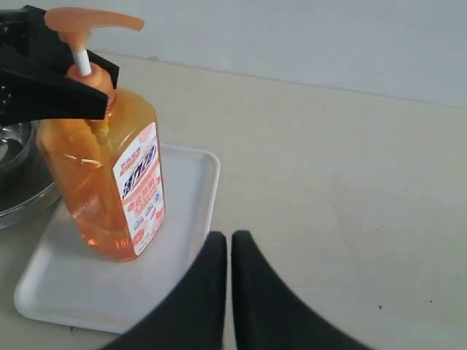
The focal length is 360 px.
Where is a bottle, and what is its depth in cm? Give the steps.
Location: (103, 168)
Edges: (37, 138), (158, 128)
Span in the image = sqrt((158 - 37)^2 + (138 - 128)^2) = 121 px
True span ≈ 10.1 cm
Distance from the camera = focal length * true span / span in the image = 360 * 10.1 / 121 = 30.0 cm
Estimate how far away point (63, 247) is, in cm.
44.2
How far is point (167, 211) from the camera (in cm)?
48.7
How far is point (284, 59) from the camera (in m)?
0.644
